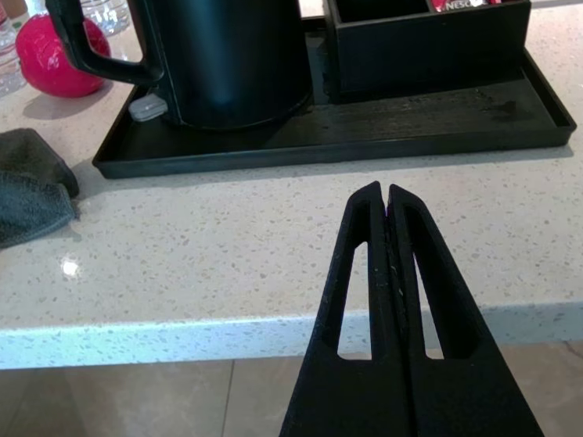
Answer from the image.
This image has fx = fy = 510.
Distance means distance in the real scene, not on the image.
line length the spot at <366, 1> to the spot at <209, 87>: 18.6 cm
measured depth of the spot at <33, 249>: 34.9 cm
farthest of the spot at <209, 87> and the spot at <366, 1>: The spot at <366, 1>
